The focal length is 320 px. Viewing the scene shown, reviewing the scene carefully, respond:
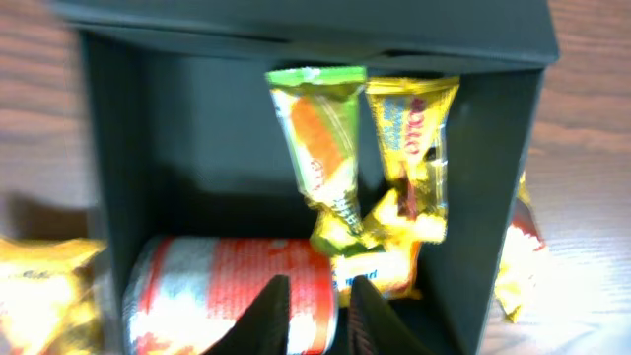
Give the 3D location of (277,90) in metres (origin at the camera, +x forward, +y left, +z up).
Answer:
(0.187, 0.024, 0.051)

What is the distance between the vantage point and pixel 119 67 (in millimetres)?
144

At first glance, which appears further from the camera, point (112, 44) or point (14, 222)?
point (14, 222)

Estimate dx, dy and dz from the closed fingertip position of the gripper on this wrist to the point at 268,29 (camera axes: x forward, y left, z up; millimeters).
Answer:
(24, 17, 89)

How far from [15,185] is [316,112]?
18.7 centimetres

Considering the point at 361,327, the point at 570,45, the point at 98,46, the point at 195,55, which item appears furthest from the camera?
the point at 570,45

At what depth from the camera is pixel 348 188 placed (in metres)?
0.19

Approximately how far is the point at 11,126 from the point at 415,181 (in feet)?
0.79

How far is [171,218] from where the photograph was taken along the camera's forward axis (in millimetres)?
211

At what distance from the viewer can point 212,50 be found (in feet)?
0.53

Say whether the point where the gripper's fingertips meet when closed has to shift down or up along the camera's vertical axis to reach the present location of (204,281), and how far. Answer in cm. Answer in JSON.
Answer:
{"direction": "down", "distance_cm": 1.9}

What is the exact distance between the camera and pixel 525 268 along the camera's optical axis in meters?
0.24

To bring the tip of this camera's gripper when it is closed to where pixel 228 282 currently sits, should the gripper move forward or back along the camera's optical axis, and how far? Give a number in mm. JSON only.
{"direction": "forward", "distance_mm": 70}

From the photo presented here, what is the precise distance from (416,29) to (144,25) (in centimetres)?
10.3

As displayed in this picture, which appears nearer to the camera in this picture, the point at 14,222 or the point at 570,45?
the point at 14,222

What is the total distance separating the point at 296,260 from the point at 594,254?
0.961 ft

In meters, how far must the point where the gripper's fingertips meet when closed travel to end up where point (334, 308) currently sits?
0.09

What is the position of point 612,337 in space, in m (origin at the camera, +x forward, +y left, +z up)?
(0.328, -0.304, -0.165)

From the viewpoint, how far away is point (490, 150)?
17.7cm

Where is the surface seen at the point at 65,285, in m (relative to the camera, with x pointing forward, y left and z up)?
(0.181, 0.144, -0.062)

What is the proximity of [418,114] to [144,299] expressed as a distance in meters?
0.17

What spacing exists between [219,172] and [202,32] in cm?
10.8

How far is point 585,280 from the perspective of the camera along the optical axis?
0.30 metres

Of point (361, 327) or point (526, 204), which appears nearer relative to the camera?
point (361, 327)

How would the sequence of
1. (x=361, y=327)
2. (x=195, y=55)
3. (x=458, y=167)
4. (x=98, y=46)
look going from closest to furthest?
(x=361, y=327) < (x=98, y=46) < (x=195, y=55) < (x=458, y=167)

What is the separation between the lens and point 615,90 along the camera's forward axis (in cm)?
25.3

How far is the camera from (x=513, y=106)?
0.525ft
